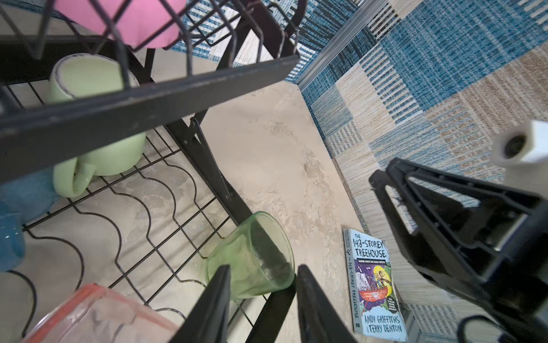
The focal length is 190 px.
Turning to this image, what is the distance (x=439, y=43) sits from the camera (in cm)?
42.4

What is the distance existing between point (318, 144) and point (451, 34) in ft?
1.172

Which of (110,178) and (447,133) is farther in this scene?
(447,133)

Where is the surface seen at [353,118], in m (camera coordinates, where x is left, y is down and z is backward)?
(-0.271, -0.137, -0.586)

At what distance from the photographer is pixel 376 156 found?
1.794 feet

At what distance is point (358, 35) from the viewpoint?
549mm

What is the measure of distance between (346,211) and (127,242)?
0.495 meters

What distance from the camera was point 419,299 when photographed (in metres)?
0.503

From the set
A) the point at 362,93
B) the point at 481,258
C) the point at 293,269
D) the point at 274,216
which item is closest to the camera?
the point at 481,258

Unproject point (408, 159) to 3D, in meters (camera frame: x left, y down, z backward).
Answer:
(-0.369, -0.018, -0.491)

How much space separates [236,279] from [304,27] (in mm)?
569

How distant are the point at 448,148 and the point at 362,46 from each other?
13.20 inches

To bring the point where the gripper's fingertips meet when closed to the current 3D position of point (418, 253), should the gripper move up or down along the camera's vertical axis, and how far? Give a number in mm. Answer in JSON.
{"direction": "down", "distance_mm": 22}

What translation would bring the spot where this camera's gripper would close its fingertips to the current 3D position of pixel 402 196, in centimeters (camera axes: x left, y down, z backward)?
(-10.7, -2.9, -5.3)

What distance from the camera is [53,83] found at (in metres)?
0.150

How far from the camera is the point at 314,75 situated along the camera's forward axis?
2.172 ft

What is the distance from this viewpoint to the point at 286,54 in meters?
0.135

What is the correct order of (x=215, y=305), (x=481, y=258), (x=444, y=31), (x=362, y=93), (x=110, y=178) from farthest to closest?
(x=362, y=93) > (x=444, y=31) > (x=110, y=178) > (x=481, y=258) > (x=215, y=305)

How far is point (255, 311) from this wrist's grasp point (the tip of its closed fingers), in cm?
23.6

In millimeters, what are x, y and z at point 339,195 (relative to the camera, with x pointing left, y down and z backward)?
(-211, 77, -541)

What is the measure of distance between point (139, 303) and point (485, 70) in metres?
0.671

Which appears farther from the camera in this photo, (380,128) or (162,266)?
(380,128)

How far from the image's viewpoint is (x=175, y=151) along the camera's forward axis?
0.296 meters

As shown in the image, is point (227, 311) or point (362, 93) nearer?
point (227, 311)

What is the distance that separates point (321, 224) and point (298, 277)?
38.4 cm

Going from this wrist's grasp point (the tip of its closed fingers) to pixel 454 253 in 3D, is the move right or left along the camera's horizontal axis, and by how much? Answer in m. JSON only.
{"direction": "right", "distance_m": 0.122}

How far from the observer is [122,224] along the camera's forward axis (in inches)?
8.82
